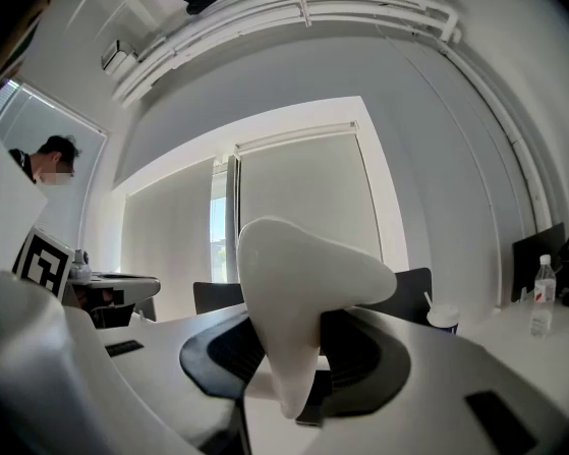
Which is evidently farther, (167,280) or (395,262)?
(167,280)

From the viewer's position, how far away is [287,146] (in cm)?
82.0

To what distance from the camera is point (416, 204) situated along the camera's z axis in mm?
426

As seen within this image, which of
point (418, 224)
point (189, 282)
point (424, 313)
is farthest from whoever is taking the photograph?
point (189, 282)

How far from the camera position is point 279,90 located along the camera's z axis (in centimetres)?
67.6

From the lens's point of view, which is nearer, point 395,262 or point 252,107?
point 395,262

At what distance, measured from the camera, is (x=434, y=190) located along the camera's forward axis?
42.4cm

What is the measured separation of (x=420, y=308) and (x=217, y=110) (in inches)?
52.41

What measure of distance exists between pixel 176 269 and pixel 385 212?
1171mm

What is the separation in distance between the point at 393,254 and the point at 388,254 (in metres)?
0.053

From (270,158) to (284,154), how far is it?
0.086 meters

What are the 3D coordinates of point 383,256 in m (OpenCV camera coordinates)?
(0.458, 0.137, 0.629)

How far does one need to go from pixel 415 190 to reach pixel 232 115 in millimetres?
956

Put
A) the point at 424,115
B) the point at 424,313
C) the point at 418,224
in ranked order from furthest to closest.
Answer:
1. the point at 424,115
2. the point at 418,224
3. the point at 424,313

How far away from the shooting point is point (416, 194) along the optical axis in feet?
1.411

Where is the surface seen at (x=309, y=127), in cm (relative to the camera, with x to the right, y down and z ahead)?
(13.8, -57.1, 77.3)

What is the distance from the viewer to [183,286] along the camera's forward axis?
31.96 inches

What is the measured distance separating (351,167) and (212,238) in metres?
0.841

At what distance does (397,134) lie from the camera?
0.479m

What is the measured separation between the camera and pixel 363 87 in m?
0.553

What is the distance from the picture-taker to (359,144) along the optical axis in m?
0.716

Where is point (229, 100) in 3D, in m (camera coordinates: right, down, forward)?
(-0.358, -0.784, 0.766)
